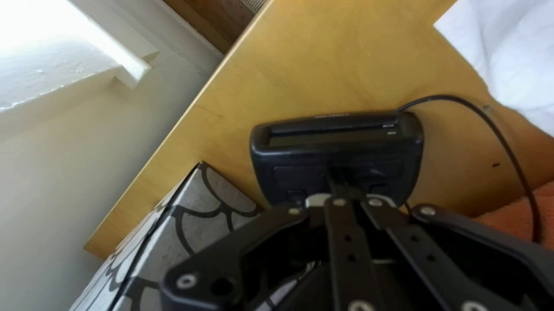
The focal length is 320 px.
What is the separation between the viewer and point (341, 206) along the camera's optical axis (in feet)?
0.408

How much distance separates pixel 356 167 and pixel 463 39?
0.295ft

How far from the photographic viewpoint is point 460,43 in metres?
0.173

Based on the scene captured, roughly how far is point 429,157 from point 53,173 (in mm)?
342

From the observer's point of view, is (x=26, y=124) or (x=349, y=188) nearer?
(x=349, y=188)

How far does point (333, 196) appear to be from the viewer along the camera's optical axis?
134 mm

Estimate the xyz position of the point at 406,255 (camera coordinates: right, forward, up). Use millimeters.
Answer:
(36, 90, -28)

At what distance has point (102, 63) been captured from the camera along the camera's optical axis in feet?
1.388

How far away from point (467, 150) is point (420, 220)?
118 millimetres

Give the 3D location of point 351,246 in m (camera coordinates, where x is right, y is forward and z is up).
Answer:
(0.021, 0.093, -0.026)

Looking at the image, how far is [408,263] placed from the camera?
88mm

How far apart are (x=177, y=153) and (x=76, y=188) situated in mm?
175

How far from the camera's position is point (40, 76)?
333mm

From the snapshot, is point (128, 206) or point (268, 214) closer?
point (268, 214)

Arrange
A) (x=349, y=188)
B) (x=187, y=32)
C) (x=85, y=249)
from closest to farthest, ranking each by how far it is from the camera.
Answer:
(x=349, y=188) < (x=85, y=249) < (x=187, y=32)

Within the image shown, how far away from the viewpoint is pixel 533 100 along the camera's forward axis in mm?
171

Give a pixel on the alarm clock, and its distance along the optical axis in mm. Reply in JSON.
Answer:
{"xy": [329, 142], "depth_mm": 173}

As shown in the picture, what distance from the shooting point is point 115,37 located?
17.57 inches
